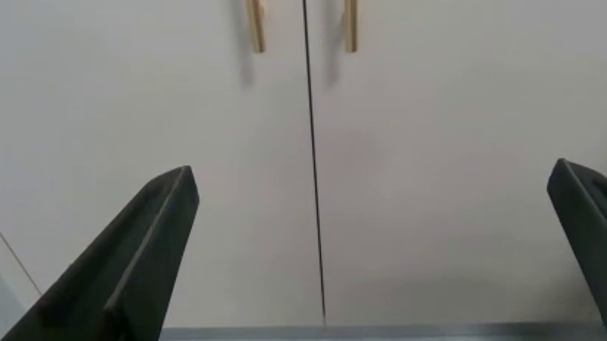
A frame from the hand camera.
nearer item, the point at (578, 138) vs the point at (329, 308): point at (578, 138)
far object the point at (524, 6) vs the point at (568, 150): point at (568, 150)
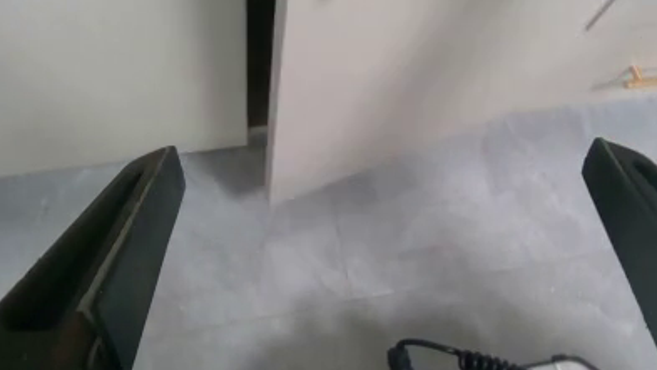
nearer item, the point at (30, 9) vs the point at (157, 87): point at (30, 9)
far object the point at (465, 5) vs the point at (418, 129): point at (418, 129)
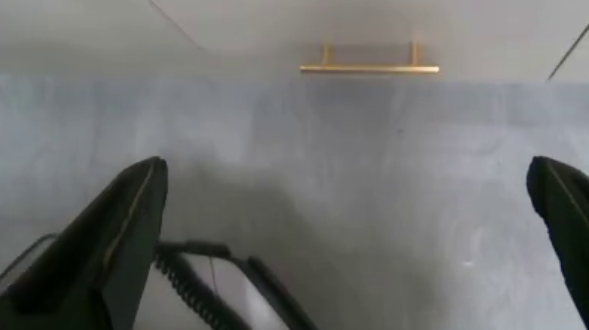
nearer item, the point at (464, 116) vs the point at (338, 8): point at (338, 8)
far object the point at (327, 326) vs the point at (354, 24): point at (327, 326)
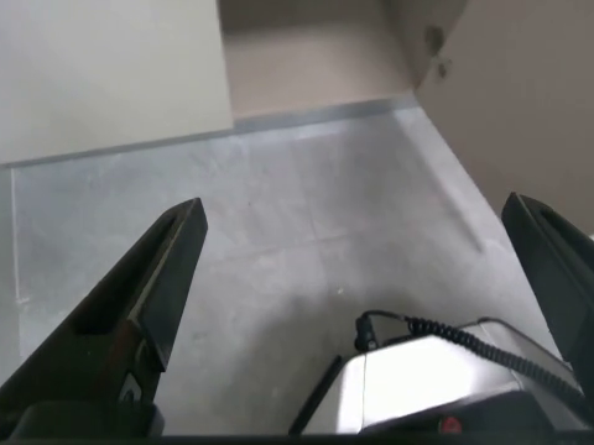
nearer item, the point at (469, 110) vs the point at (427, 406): point at (427, 406)
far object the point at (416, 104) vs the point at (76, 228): point at (416, 104)
